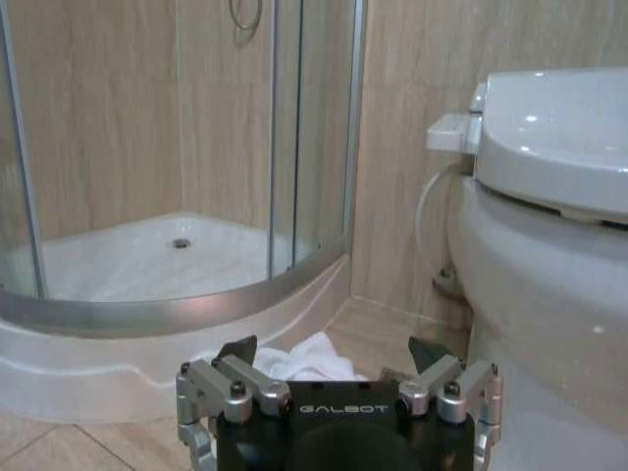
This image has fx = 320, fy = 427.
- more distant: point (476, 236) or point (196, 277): point (196, 277)
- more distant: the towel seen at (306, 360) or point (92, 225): point (92, 225)
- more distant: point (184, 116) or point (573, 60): point (184, 116)
